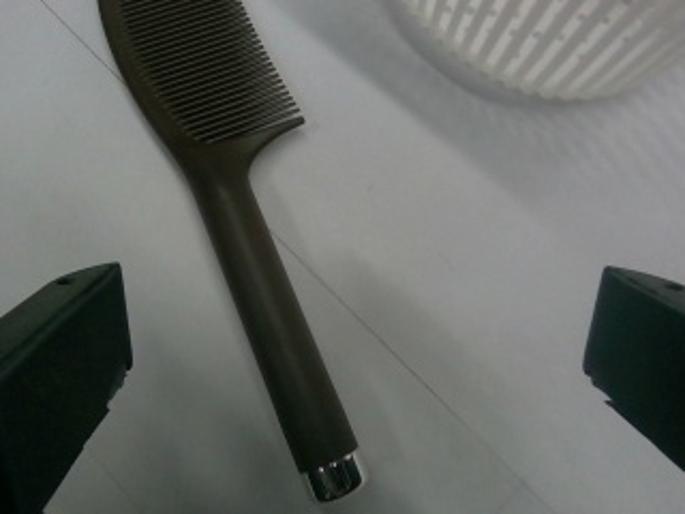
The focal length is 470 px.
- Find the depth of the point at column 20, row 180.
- 0.159 meters.
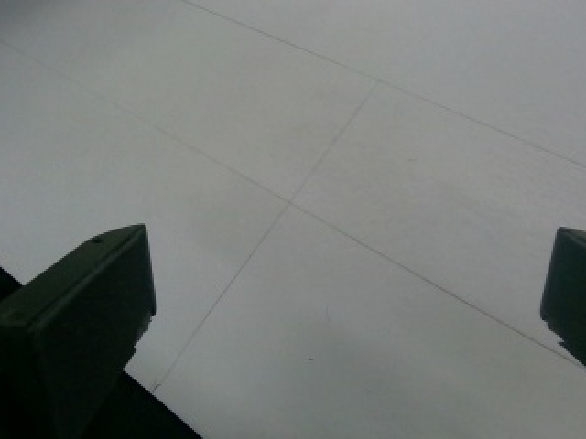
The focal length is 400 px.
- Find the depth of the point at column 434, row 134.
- 0.211 meters.
